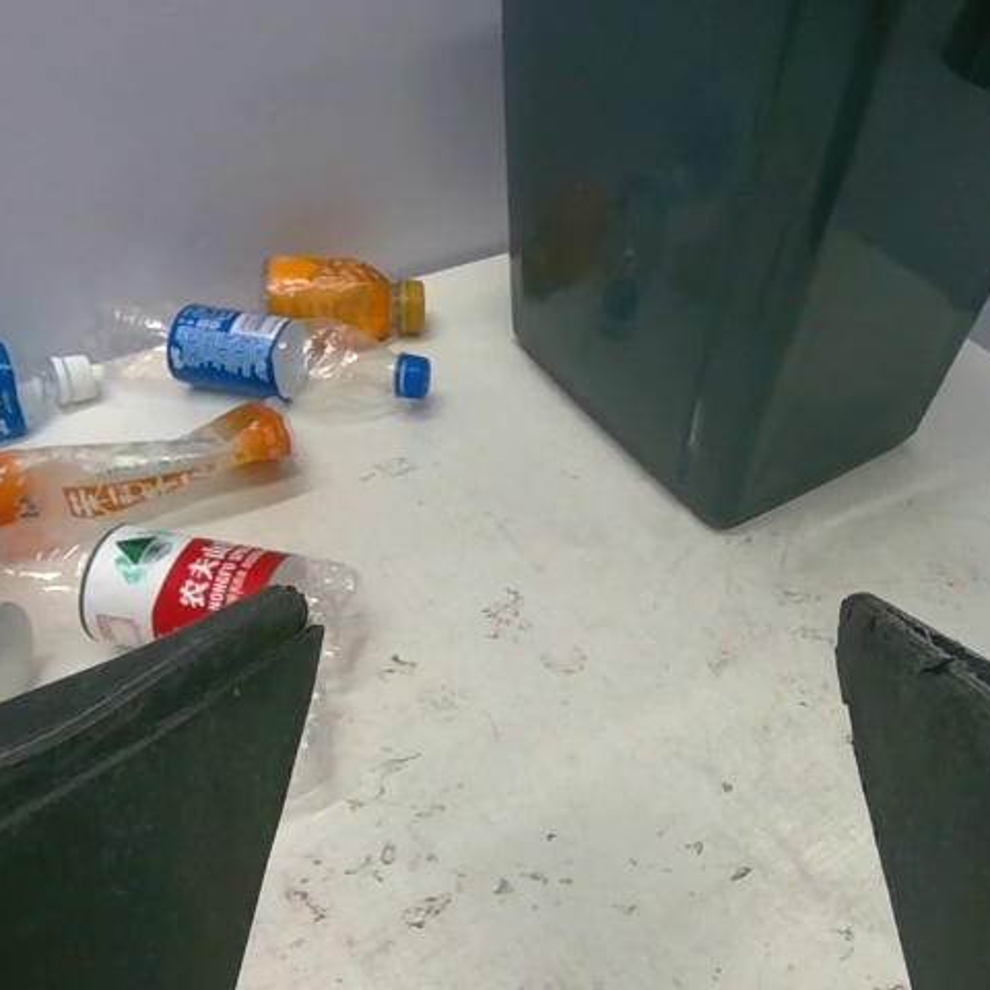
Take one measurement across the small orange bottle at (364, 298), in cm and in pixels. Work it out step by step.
Real span ≈ 11.6 cm
Opposite edges: (265, 275), (423, 313)
Span in the image = √((423 − 265)² + (313 − 275)²) = 163 px
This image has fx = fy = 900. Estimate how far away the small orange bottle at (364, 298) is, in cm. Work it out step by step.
Distance from the camera = focal length × real span ÷ span in the image = 900 × 11.6 ÷ 163 = 64.0 cm
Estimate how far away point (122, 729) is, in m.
0.09
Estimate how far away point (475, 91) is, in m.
0.69
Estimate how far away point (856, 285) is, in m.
0.46
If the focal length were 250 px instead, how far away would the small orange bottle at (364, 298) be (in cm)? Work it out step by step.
Distance from the camera = focal length × real span ÷ span in the image = 250 × 11.6 ÷ 163 = 17.8 cm
